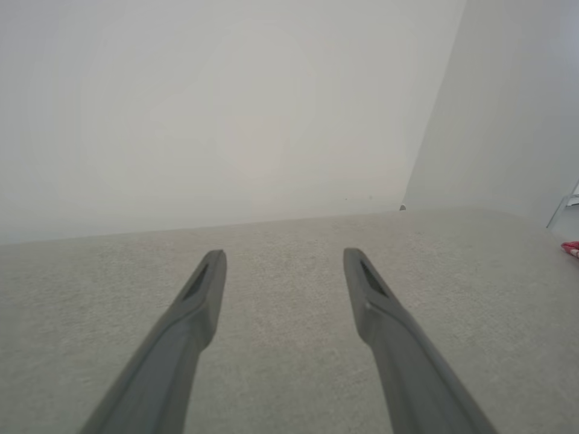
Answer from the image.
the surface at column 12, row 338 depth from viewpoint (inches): 8
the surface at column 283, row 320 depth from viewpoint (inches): 9
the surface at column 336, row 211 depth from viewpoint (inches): 25
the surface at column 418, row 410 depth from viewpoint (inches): 2
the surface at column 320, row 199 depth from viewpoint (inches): 24
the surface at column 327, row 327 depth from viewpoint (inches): 9
